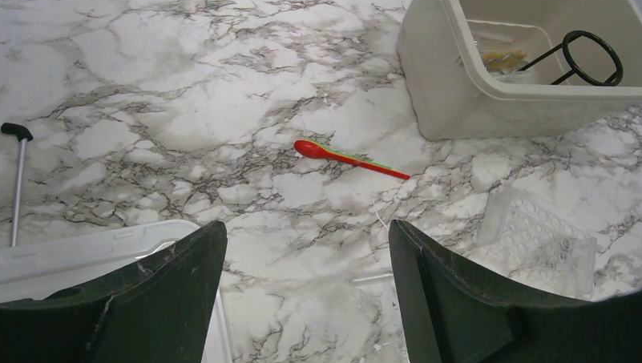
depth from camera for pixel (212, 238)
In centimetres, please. Depth: 12.9 cm.
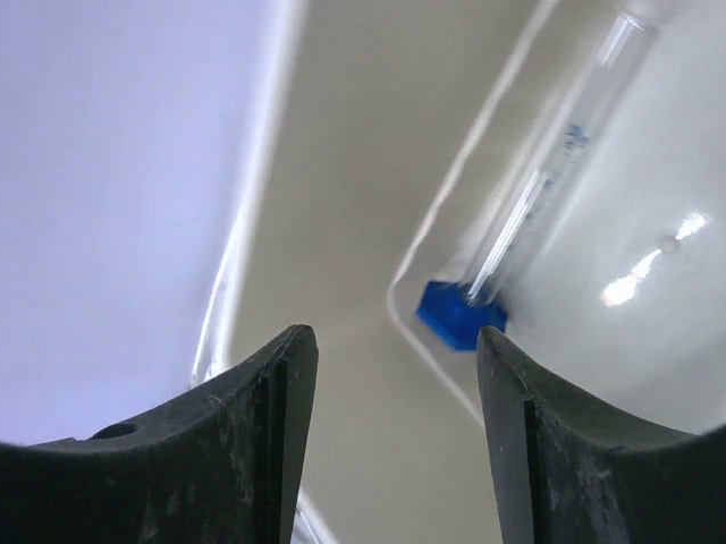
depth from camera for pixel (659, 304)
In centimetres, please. Depth: 21.4 cm.
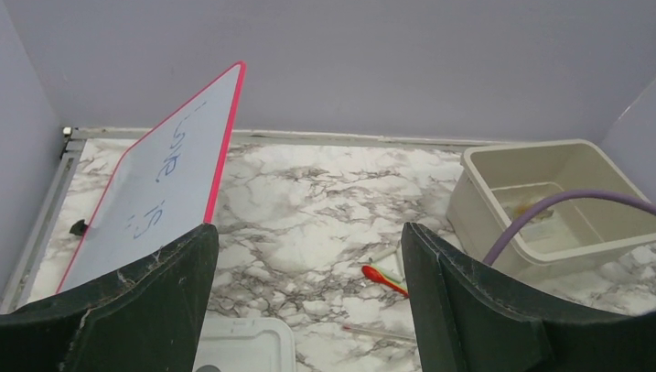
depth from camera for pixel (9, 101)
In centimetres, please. Depth: 56.4 cm.
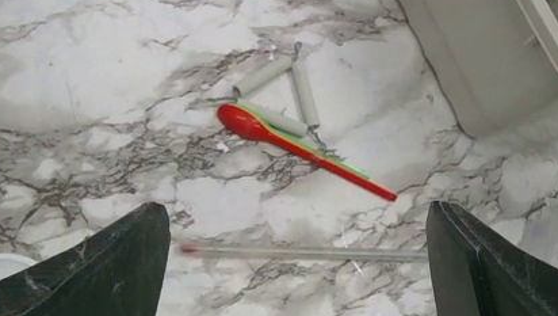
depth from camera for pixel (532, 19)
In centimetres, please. Depth: 35.3 cm.
